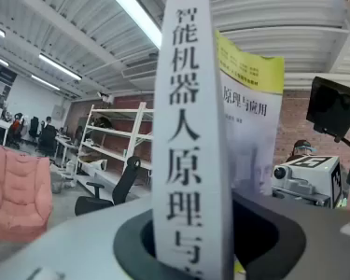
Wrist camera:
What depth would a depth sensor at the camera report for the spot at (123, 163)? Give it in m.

3.30 m.

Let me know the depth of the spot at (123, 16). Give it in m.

1.62 m.

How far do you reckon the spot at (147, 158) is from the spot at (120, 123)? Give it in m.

1.39 m.

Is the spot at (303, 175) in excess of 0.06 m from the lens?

Yes.

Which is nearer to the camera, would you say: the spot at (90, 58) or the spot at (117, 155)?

The spot at (117, 155).

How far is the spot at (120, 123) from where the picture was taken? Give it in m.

3.70 m.

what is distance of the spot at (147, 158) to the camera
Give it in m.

2.99 m.

